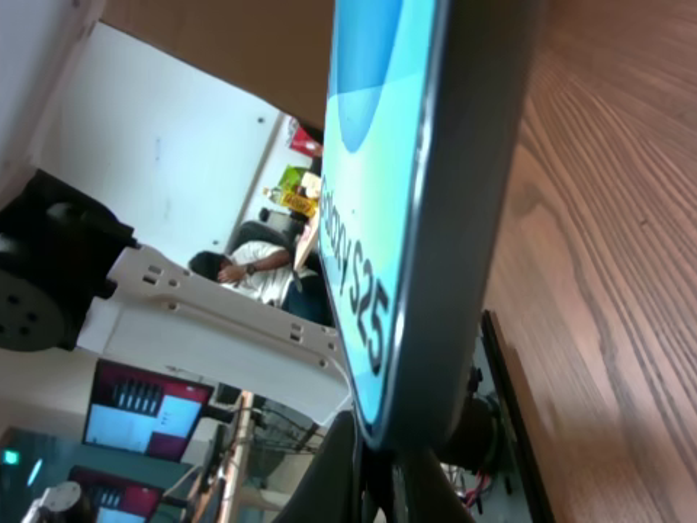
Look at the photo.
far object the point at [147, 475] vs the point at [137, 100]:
The point at [137, 100]
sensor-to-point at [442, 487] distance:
6.3 cm
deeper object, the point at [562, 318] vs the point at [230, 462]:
The point at [230, 462]
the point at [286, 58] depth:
73.6 cm
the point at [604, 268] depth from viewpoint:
38.6 cm
